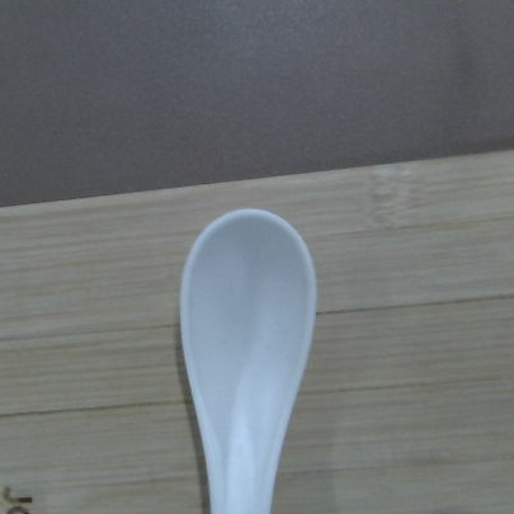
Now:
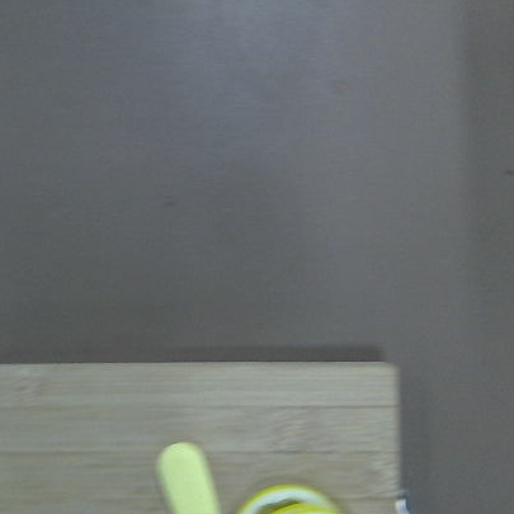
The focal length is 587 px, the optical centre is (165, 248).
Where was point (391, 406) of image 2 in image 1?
out of view
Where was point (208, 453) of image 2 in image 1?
out of view
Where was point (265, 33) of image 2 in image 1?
out of view
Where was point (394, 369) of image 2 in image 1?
out of view
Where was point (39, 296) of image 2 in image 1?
[368, 59]
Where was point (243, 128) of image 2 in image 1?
out of view
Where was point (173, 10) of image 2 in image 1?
out of view
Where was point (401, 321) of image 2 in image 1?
out of view
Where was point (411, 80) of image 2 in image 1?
out of view
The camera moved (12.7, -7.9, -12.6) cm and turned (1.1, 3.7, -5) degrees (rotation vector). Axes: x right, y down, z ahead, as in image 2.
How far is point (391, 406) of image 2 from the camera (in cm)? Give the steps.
Match in image 1: out of view, so can't triangulate
Depth ≈ 29.8 cm
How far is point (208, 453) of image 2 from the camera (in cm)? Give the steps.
Match in image 1: out of view, so can't triangulate
Depth ≈ 29.7 cm
